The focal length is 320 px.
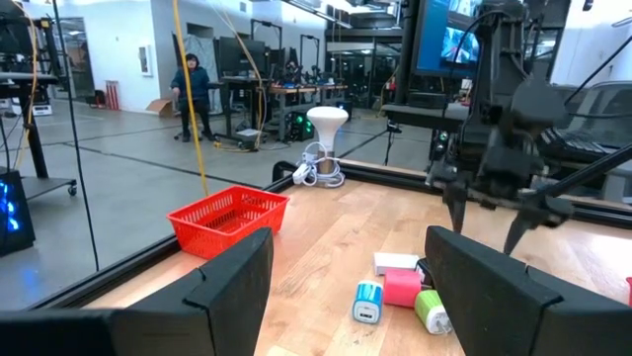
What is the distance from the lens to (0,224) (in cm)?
177.7

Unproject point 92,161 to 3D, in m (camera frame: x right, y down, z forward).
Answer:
(-2.558, -0.223, 3.581)

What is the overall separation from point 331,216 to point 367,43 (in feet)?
17.755

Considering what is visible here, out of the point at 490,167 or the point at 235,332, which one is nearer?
the point at 235,332

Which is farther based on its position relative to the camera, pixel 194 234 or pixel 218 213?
pixel 218 213

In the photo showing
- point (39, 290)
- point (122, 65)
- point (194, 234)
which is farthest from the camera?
point (122, 65)

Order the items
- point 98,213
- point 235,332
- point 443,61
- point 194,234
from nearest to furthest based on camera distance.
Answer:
1. point 235,332
2. point 194,234
3. point 443,61
4. point 98,213

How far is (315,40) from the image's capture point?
5.428 m

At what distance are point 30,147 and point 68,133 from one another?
2.323 metres

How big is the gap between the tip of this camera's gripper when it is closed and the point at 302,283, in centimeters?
31.4

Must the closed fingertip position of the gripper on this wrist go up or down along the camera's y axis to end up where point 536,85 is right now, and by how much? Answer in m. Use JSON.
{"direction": "up", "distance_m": 0.151}

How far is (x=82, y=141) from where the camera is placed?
171.93 inches

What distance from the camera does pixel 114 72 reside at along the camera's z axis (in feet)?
19.702

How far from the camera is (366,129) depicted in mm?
5504

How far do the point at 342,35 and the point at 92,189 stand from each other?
14.351 ft

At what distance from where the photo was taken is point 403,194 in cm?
72.0

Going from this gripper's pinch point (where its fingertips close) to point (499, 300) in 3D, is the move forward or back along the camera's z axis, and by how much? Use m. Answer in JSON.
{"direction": "back", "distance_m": 0.040}

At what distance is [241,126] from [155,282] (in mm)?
4741

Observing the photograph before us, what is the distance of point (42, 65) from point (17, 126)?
0.749 m

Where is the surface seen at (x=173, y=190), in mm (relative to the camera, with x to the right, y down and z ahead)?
(-1329, 82, 2915)

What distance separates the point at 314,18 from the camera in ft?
17.791

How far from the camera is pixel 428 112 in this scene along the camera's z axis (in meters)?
1.143

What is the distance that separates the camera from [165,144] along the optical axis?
14.458 feet

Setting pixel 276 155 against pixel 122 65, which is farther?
pixel 122 65

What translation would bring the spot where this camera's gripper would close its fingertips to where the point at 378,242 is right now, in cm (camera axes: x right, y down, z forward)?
(8.5, 7.8, 39.7)

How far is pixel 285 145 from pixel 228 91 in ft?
3.546

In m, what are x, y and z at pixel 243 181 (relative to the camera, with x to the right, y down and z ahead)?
(-0.749, 0.001, 3.190)
